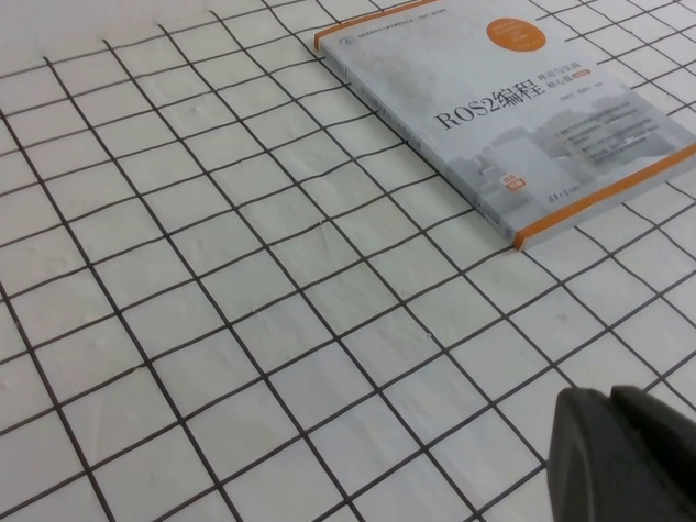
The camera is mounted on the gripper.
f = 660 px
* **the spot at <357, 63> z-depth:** 54.4 cm
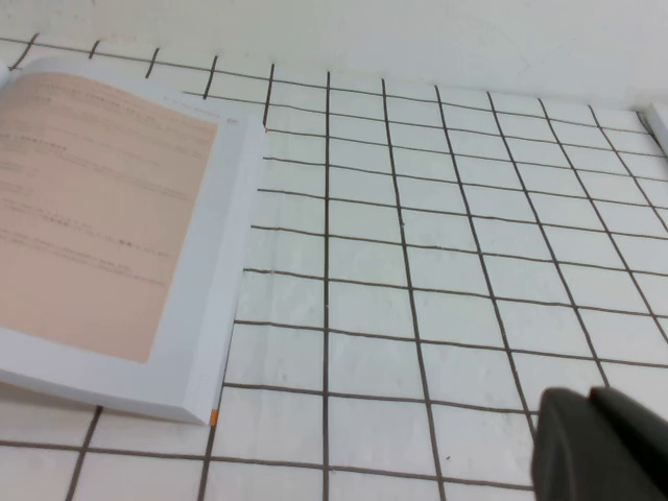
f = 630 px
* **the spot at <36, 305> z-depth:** 27.1 cm
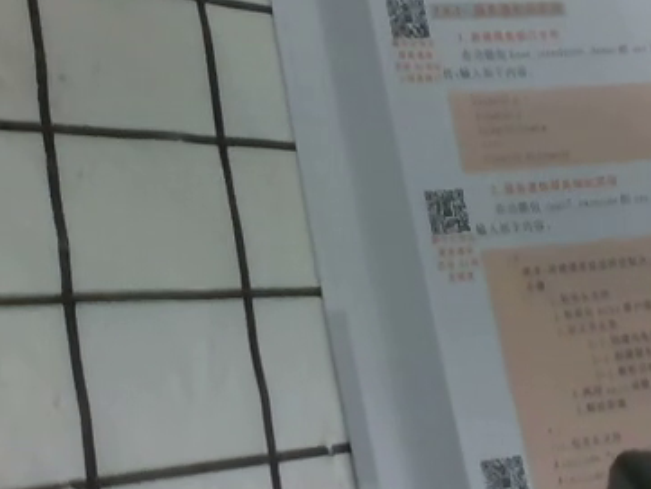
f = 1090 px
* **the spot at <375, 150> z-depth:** 34.3 cm
